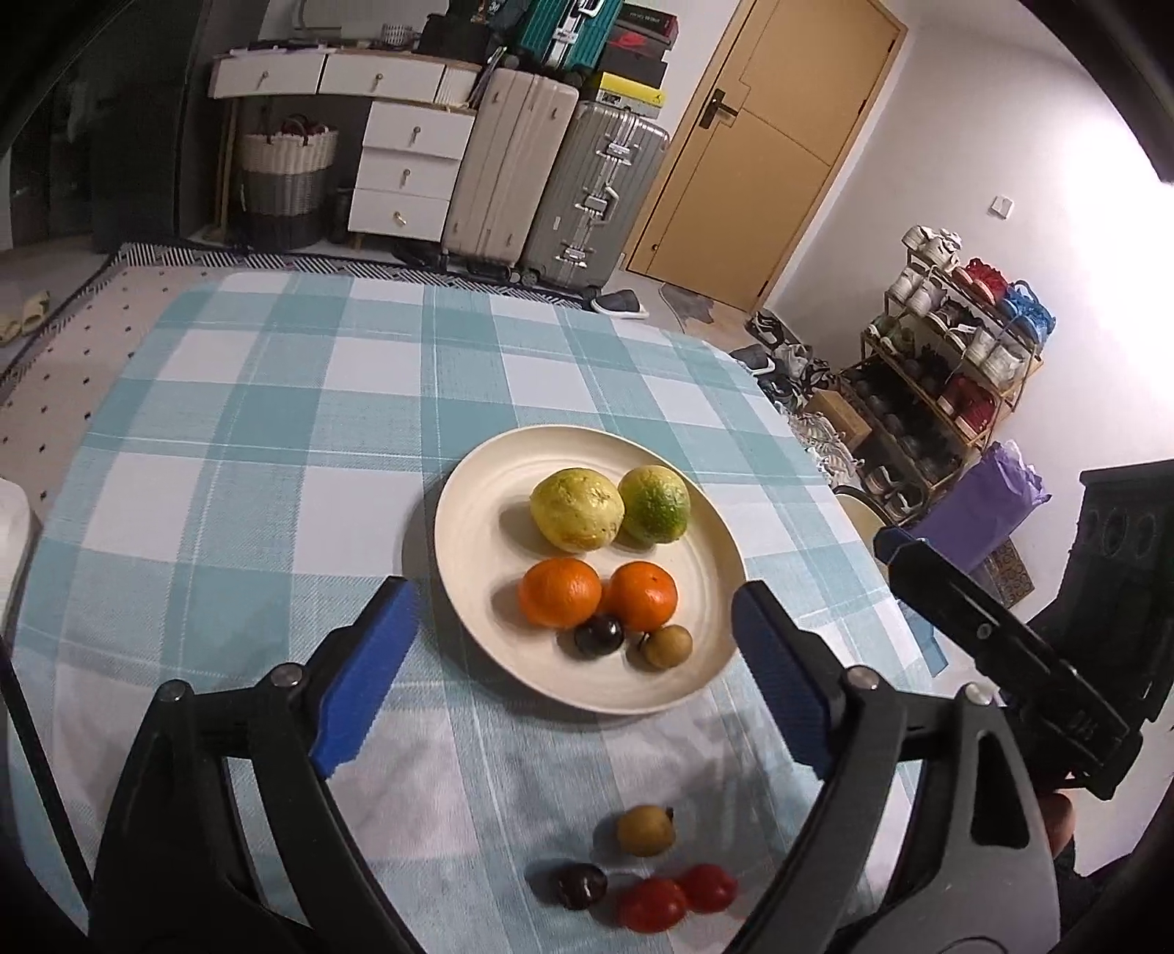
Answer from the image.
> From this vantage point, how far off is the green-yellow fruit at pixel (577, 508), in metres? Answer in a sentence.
The distance between the lens and the green-yellow fruit at pixel (577, 508) is 0.28 metres.
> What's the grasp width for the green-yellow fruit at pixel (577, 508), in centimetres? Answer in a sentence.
Measured across, the green-yellow fruit at pixel (577, 508) comes to 6 centimetres.
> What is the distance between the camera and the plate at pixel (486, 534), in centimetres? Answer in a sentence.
The plate at pixel (486, 534) has a depth from the camera of 30 centimetres.
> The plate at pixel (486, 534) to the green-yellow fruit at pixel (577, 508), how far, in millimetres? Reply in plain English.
Straight-line distance, the plate at pixel (486, 534) to the green-yellow fruit at pixel (577, 508): 67 millimetres.
